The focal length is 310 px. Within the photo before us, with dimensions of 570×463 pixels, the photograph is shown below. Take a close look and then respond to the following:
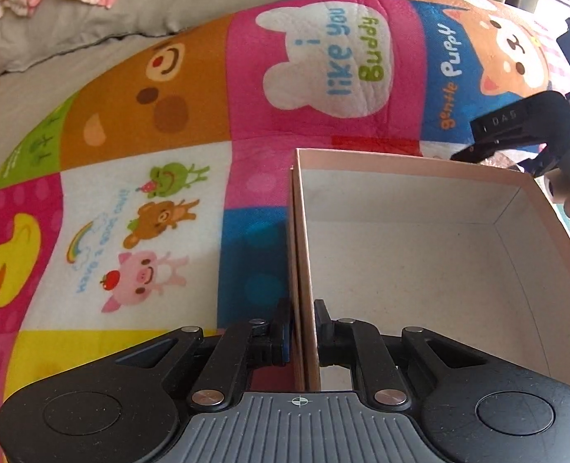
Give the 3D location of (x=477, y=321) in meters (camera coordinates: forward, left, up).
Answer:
(0.168, -0.126, -0.060)

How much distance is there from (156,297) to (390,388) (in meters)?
0.17

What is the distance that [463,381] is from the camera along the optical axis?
0.06 meters

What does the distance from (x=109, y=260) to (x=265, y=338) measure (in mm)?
180

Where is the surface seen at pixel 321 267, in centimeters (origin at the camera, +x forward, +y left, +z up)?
(18.5, -2.2, -2.2)

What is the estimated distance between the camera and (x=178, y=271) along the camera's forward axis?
0.654 ft

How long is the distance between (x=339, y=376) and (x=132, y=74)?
0.33 meters

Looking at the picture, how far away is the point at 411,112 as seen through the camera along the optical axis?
0.925ft

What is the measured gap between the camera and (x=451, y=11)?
0.837 ft

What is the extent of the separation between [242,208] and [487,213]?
195 mm

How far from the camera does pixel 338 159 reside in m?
0.18

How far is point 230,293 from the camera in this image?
187 millimetres

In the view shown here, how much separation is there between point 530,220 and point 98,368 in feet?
0.87

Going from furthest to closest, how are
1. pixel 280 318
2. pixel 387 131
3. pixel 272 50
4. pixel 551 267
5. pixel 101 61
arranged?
pixel 101 61
pixel 387 131
pixel 272 50
pixel 551 267
pixel 280 318

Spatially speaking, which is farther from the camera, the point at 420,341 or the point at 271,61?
the point at 271,61

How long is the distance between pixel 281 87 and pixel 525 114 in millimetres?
214

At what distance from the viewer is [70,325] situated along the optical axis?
177 millimetres

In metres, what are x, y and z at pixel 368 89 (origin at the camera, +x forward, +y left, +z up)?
(0.271, -0.080, 0.140)

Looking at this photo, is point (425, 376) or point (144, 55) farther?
point (144, 55)

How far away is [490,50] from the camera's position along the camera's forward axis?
248 mm

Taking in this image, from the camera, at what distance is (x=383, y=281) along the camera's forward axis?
180 millimetres

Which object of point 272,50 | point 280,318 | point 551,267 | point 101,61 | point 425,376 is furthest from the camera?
point 101,61

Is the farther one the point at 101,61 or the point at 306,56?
the point at 101,61
